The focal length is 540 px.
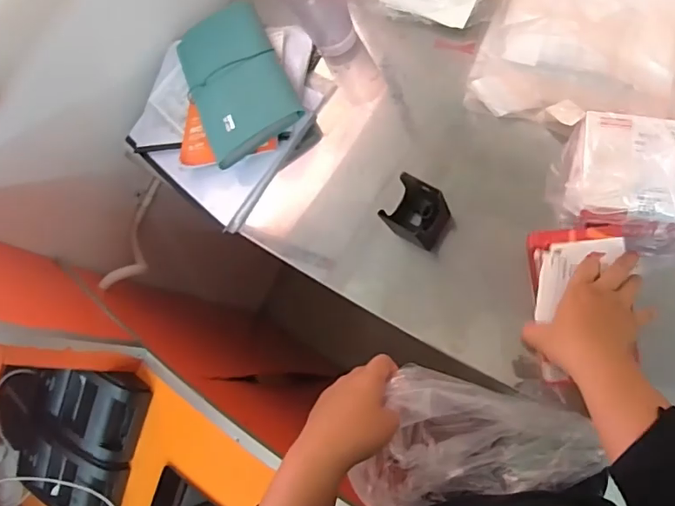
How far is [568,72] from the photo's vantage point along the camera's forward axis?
25.14 inches

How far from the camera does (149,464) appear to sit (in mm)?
714

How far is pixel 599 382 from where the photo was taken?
41.9 cm

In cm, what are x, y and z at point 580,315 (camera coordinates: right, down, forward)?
(23.1, 6.1, 47.1)

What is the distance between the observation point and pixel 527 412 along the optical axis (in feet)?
1.688

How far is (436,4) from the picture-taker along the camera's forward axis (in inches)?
24.83

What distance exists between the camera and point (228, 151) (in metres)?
0.732

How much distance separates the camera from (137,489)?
70.7cm

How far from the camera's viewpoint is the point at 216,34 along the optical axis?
0.796 meters

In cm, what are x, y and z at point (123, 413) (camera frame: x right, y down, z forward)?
(-32.6, 21.8, 71.0)

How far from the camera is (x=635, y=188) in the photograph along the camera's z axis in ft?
1.534

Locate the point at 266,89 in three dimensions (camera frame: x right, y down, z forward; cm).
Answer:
(-11.2, -22.7, 73.6)
